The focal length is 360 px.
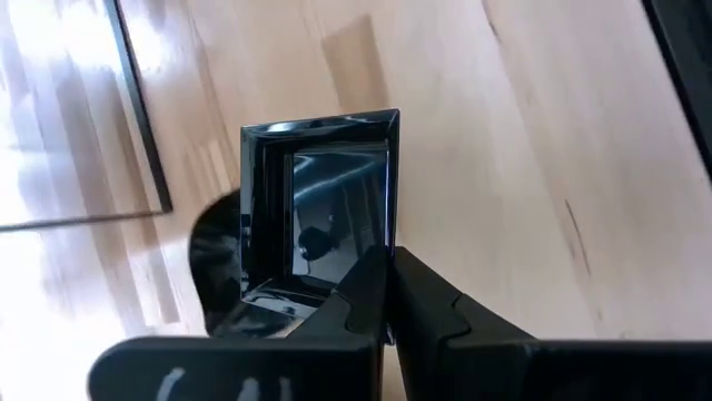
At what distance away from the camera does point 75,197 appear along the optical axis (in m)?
0.326

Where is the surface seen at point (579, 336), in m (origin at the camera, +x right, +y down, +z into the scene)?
(0.095, 0.058, 0.154)

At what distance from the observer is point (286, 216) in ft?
0.448

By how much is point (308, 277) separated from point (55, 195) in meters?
0.344

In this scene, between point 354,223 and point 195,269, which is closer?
point 354,223

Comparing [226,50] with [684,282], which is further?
[226,50]

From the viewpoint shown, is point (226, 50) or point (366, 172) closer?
point (366, 172)

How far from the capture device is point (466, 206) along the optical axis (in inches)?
6.77

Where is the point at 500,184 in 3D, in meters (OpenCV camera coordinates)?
(0.065, -0.009, 0.165)

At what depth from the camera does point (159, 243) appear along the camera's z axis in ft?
0.906

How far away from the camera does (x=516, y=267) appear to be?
0.164 m

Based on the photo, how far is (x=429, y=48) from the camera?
0.174m

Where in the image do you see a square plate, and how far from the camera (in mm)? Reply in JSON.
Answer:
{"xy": [317, 241], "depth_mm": 132}

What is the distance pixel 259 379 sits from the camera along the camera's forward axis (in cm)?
3.5

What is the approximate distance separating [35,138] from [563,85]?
45.2 centimetres

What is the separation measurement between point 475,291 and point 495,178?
54 millimetres

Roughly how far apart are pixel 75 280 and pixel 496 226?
377mm

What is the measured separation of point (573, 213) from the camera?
6.00 inches
